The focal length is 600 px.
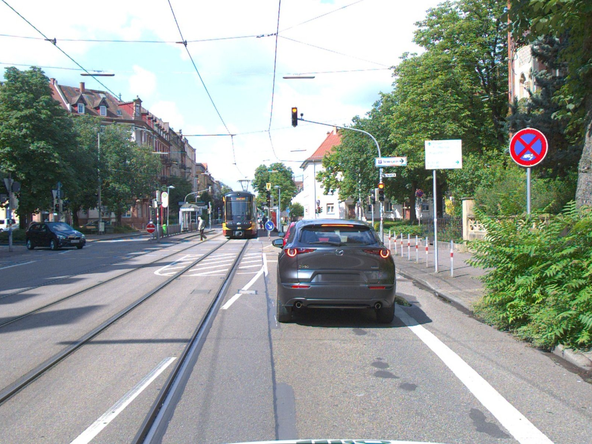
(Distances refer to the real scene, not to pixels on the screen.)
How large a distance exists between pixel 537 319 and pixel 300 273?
333cm

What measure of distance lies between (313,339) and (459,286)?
704 cm

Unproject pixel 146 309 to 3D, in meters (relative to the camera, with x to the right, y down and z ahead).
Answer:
(-2.57, 1.42, 10.34)

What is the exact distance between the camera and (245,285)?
45.5ft

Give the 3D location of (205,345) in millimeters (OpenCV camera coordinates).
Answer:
(-1091, 1427, 7271)

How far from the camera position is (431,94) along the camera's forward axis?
36.7 m

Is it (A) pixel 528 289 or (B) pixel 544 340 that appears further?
(A) pixel 528 289

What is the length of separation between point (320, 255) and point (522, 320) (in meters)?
2.98

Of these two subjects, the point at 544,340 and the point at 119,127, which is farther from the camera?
the point at 119,127

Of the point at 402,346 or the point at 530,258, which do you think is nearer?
the point at 402,346

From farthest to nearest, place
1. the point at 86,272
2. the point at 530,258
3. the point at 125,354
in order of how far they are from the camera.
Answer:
the point at 86,272 > the point at 530,258 > the point at 125,354

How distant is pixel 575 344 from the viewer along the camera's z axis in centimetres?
707

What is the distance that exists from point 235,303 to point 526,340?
5138 mm

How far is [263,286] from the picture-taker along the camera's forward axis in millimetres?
14306

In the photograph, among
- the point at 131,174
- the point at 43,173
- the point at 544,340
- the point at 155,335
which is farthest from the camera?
the point at 131,174

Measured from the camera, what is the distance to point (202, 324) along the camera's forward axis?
8.75 m

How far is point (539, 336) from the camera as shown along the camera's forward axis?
7.50m

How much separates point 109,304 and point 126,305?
37 centimetres

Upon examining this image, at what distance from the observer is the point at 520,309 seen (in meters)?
8.27

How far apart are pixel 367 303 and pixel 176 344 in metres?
2.69

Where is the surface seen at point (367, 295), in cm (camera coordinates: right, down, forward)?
(100, 97, 833)

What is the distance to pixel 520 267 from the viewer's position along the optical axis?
28.1 ft

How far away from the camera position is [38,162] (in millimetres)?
48043
